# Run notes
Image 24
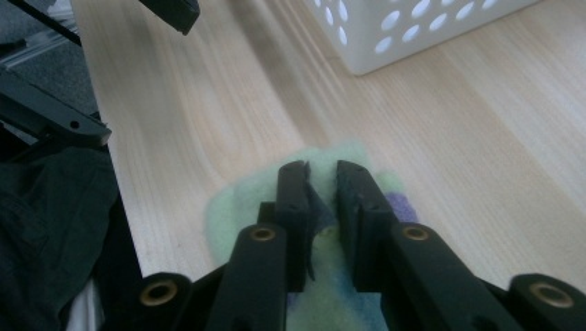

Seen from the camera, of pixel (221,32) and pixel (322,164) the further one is pixel (221,32).
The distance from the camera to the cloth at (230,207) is 6 inches.
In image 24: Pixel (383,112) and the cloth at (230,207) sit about 4 inches from each other.
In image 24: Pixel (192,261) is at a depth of 6 inches.
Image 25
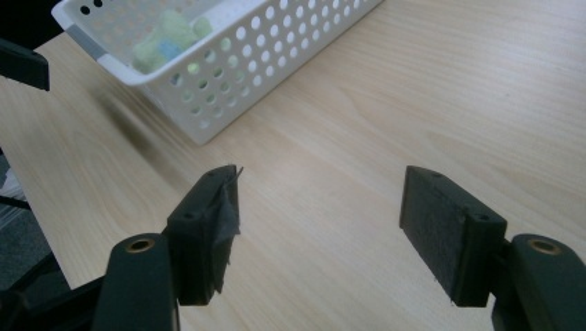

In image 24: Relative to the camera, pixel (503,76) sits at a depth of 6 inches.
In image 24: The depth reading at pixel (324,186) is 6 inches.
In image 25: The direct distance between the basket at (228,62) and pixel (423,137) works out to 6 inches.
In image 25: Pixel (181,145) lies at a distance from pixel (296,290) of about 6 inches.
